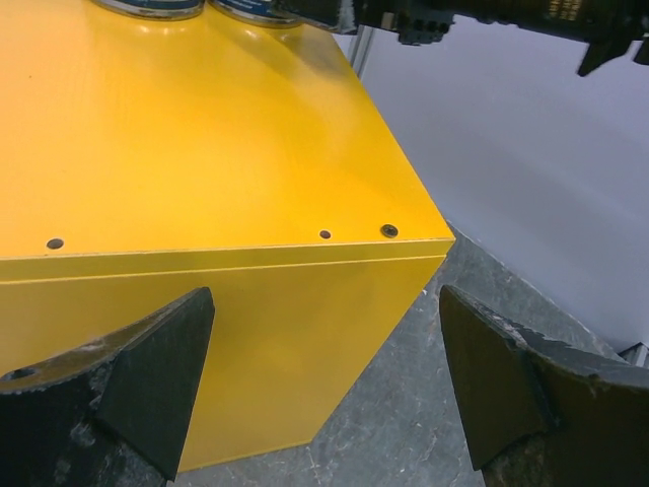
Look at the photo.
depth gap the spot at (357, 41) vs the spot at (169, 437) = 0.66 metres
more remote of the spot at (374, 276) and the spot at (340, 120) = the spot at (340, 120)
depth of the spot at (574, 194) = 0.65 metres
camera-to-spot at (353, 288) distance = 0.20 metres
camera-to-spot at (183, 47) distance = 0.25 metres
